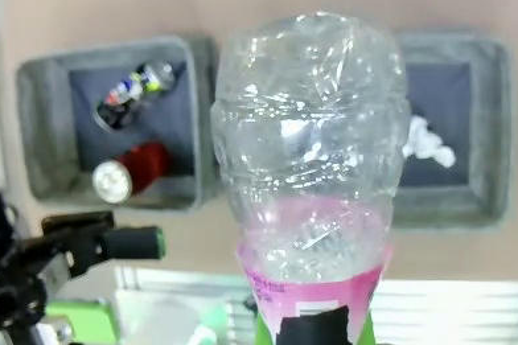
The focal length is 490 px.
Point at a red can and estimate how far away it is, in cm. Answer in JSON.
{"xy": [124, 176], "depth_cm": 56.6}
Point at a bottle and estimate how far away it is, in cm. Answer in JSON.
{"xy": [309, 113], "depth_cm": 9.1}
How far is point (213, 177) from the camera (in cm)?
63.5
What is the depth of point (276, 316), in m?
0.106
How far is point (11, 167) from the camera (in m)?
1.830
